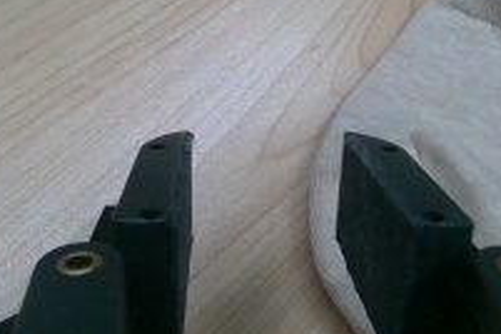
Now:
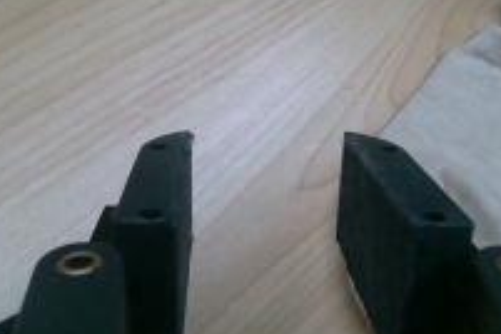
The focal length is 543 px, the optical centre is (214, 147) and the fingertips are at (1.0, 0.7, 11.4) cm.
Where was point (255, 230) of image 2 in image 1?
[212, 205]
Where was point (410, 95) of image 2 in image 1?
[381, 53]
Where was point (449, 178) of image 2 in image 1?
[421, 140]
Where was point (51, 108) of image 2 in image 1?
out of view
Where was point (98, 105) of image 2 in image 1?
[42, 78]
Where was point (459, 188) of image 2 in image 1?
[432, 151]
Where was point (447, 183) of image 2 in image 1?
[418, 145]
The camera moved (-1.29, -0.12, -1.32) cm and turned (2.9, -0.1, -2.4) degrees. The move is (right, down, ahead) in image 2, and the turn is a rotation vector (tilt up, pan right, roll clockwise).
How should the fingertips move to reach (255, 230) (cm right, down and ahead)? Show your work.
In image 1: (212, 205)
Lens distortion: small
With the camera's turn undone = (212, 205) rotated by (-2.9, 0.1, 2.4) degrees = (210, 233)
Disparity in x = 210 - 255 = -45 px
Pixels from centre = 210 - 214 = -4 px
Depth = (focal length × move right - pixels from centre × move ahead) / disparity = (543 × (-1.29) - (-4) × (-1.32)) / (-45) = (-700.47 - 5.28) / (-45) = -705.75 / (-45) = 15.7 cm
Right of the camera = (x - centre x) × depth / focal length = (255 - 214) × 15.7 / 543 = 1.2 cm
Down from the camera = (y - centre y) × depth / focal length = (230 - 147) × 15.7 / 543 = 2.4 cm
Offset = (right, down, depth) - fingertips = (1.2, 2.4, 15.7) - (1.0, 0.7, 11.4) = (0.2, 1.7, 4.3) cm
Between the fingers? no
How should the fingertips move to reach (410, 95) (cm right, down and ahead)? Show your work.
In image 1: (381, 53)
Lens distortion: small
With the camera's turn undone = (381, 53) rotated by (-2.9, 0.1, 2.4) degrees = (384, 88)
Disparity in x = 384 - 410 = -26 px
Pixels from centre = 384 - 214 = 170 px
Depth = (focal length × move right - pixels from centre × move ahead) / disparity = (543 × (-1.29) - 170 × (-1.32)) / (-26) = (-700.47 - (-224.4)) / (-26) = -476.07 / (-26) = 18.3 cm
Right of the camera = (x - centre x) × depth / focal length = (410 - 214) × 18.3 / 543 = 6.6 cm
Down from the camera = (y - centre y) × depth / focal length = (95 - 147) × 18.3 / 543 = -1.8 cm
Offset = (right, down, depth) - fingertips = (6.6, -1.8, 18.3) - (1.0, 0.7, 11.4) = (5.6, -2.5, 6.9) cm
Between the fingers? no
